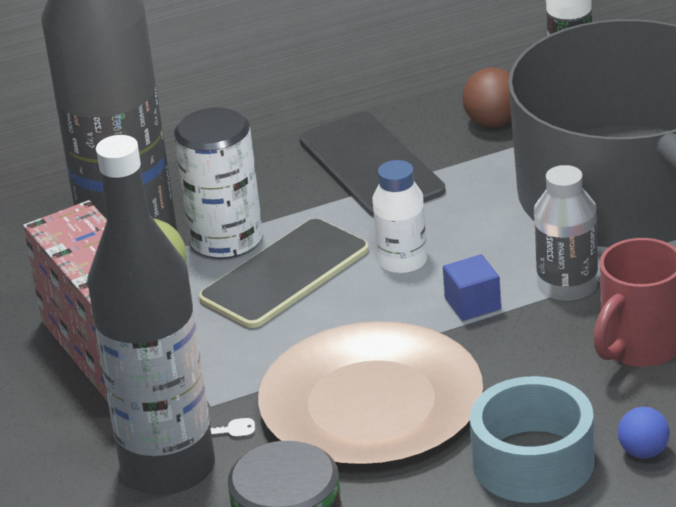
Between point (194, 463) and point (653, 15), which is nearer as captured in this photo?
point (194, 463)

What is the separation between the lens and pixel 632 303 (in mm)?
1953

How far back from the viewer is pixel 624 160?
2067 millimetres

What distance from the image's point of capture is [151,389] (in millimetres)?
1845

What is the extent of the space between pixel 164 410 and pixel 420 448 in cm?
20.4

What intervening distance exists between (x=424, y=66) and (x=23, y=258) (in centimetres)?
64.9

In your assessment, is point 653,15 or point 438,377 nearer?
point 438,377

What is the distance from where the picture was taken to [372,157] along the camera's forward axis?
7.406 feet

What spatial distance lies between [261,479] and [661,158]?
46.8 cm

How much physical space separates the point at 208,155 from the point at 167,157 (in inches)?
20.71

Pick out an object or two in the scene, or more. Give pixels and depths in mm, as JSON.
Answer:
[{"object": "phone", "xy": [362, 155], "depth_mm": 2261}, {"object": "bottle", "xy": [566, 236], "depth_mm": 2029}]

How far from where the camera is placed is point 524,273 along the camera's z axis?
210.4cm

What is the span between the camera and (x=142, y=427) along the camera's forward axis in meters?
1.868

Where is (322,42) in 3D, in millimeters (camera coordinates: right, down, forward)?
(-17, -226, 2605)

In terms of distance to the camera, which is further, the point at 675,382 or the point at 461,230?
the point at 461,230

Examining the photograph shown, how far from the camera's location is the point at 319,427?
195.1 centimetres

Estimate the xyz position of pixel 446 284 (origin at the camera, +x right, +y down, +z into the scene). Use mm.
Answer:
(92, 27, 2068)

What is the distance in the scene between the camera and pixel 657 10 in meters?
2.744
